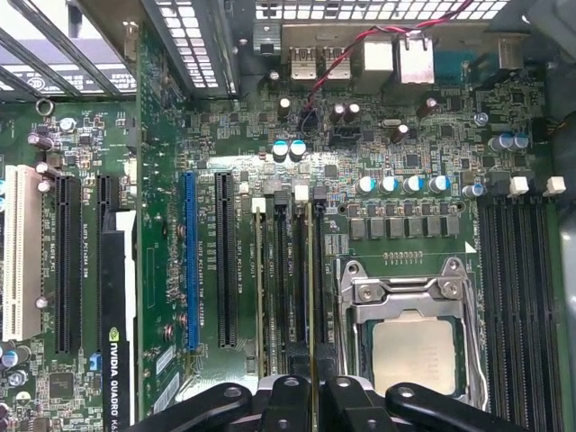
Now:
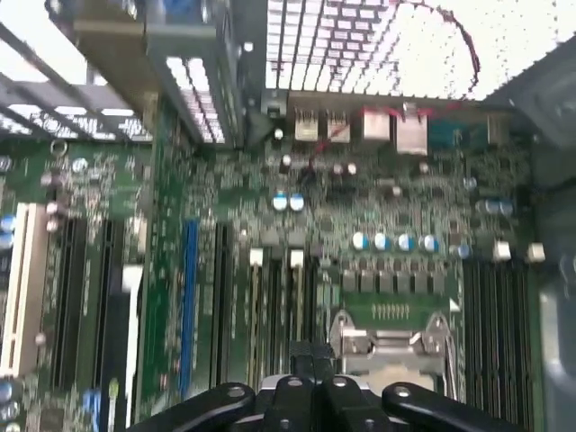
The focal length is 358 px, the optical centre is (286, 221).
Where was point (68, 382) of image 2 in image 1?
[74, 345]
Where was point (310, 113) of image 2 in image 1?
[307, 51]
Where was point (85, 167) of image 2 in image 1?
[74, 126]
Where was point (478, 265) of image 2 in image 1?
[494, 204]
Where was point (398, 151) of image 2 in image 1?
[403, 81]
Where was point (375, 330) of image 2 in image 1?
[388, 277]
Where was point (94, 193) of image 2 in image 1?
[85, 153]
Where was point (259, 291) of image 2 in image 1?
[264, 241]
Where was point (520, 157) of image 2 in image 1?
[534, 89]
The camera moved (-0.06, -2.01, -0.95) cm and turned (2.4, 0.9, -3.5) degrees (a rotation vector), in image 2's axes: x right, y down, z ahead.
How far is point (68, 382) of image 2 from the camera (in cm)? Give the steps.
In image 1: (74, 345)
Lens distortion: small
Corrected for the turn = (74, 345) rotated by (-2.4, -0.9, 3.5) degrees = (55, 350)
Shift in y = 350 - 382 = -32 px
Pixels from centre = 350 - 221 = 129 px
Depth = (focal length * move down - pixels from centre * move ahead) / shift = (358 * (-2.01) - 129 * (-0.95)) / (-32) = (-719.58 - (-122.55)) / (-32) = -597.03 / (-32) = 18.7 cm
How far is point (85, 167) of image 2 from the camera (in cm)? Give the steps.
In image 1: (74, 126)
Lens distortion: small
Corrected for the turn = (74, 126) rotated by (-2.4, -0.9, 3.5) degrees = (74, 128)
Shift in y = 128 - 167 = -39 px
Pixels from centre = 128 - 221 = -93 px
Depth = (focal length * move down - pixels from centre * move ahead) / shift = (358 * (-2.01) - (-93) * (-0.95)) / (-39) = (-719.58 - 88.35) / (-39) = -807.93 / (-39) = 20.7 cm
